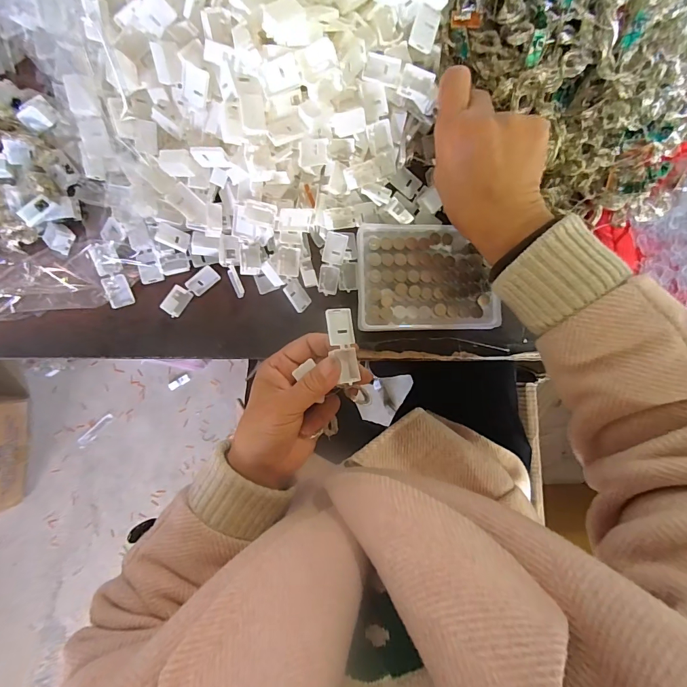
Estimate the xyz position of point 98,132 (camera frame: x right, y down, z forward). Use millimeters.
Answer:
(-193, -167, 307)

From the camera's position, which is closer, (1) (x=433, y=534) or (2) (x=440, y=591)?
(2) (x=440, y=591)

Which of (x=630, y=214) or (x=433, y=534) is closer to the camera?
(x=433, y=534)

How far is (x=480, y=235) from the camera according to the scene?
296mm

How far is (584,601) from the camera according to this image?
185mm

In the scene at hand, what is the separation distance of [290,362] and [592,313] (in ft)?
0.714

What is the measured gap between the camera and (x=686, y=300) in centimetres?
39.7

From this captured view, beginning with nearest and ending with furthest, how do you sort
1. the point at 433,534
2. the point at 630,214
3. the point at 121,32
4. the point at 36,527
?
the point at 433,534 < the point at 121,32 < the point at 630,214 < the point at 36,527

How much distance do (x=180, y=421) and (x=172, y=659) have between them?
91.5 cm

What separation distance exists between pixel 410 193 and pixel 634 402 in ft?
0.826

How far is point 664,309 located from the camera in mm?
249

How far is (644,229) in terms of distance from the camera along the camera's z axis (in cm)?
39.5

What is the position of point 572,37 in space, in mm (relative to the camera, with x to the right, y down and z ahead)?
(175, -234, 298)

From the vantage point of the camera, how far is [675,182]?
392 mm

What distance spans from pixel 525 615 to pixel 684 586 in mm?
95

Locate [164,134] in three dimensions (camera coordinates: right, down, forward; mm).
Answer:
(-151, -176, 328)

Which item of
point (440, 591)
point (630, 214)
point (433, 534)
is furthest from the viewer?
point (630, 214)

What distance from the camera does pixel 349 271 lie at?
1.206 ft

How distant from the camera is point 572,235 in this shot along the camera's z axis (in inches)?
10.50

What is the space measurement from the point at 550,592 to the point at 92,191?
1.455 ft

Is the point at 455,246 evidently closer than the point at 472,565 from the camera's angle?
No

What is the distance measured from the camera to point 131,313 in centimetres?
35.1

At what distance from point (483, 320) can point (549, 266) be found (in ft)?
0.310
